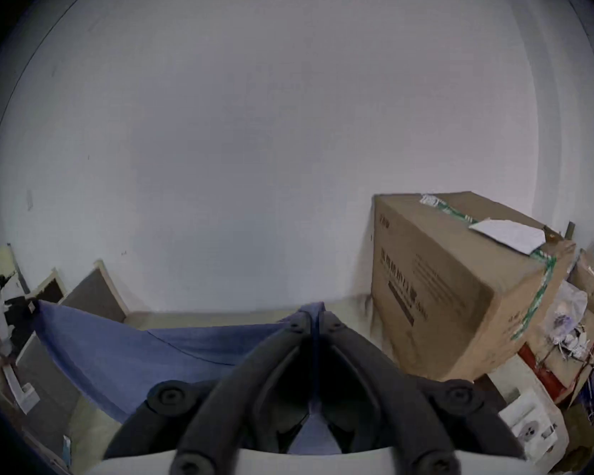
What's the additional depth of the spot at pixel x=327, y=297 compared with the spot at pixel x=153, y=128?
By about 34.5cm.
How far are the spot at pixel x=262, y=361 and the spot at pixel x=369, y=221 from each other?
Roughly 81.6cm in a straight line.
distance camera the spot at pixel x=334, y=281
The depth is 92.6cm.
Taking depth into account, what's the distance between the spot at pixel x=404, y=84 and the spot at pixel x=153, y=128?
roughly 101.5cm
